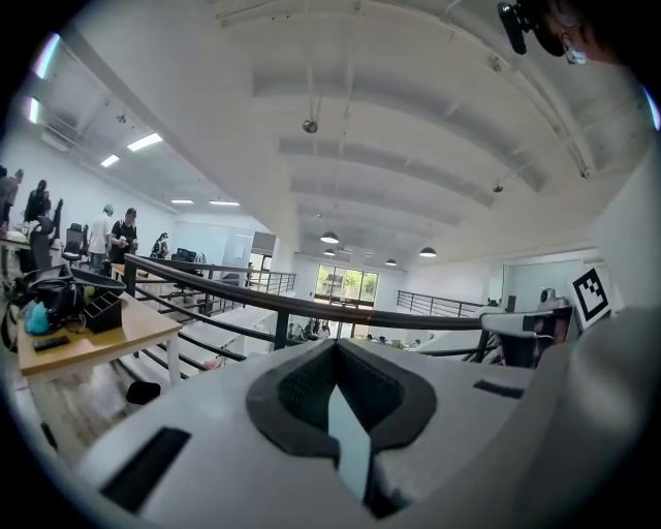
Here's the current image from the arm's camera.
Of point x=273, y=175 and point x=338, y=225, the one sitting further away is point x=338, y=225.
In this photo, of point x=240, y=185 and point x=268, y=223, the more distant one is point x=268, y=223.
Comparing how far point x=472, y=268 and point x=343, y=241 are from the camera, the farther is point x=343, y=241.
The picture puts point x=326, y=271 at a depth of 7.6 metres.
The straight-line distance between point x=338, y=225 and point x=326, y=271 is 2.3 metres.
